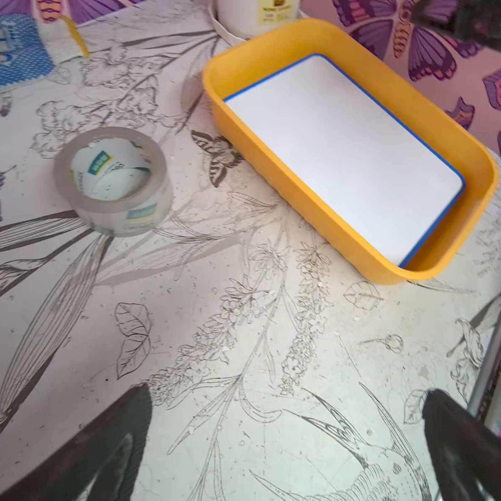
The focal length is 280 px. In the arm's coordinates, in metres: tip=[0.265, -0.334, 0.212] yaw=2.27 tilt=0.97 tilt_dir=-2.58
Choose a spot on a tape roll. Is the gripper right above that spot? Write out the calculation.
Tape roll: pixel (111, 173)
Where the gripper would land: (248, 403)
Offset right in the picture ≈ -0.176 m
Offset up in the picture ≈ 0.224 m
Picture right, in the arm's axes = (cos(yaw), sin(yaw)) = (cos(2.27), sin(2.27)) = (-0.644, 0.765)
Picture up, in the arm's axes = (-sin(yaw), cos(yaw)) = (-0.765, -0.644)
Move = offset right · picture right + offset up · picture up = -0.176 · (-0.644, 0.765) + 0.224 · (-0.765, -0.644) = (-0.058, -0.279) m
Goal = tip + move = (0.265, -0.334) + (-0.058, -0.279) = (0.207, -0.613) m
Length of the move = √((-0.058)² + (-0.279)²) = 0.285 m
Lined up (within 0.02 m)? 0.285 ≥ 0.02, so no
